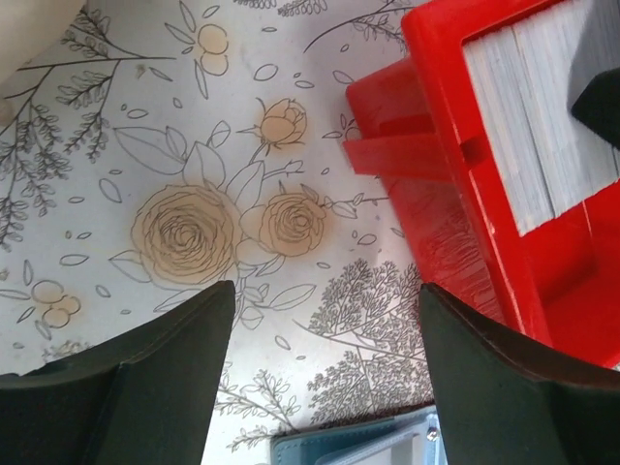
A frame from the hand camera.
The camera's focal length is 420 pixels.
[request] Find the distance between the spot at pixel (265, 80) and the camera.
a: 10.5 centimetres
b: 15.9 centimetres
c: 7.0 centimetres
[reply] b
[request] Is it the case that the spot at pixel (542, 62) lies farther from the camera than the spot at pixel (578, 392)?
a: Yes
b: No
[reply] a
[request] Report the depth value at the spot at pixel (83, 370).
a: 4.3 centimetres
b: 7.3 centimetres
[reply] b
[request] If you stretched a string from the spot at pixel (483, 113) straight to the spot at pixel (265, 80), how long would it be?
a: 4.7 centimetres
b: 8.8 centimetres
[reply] b
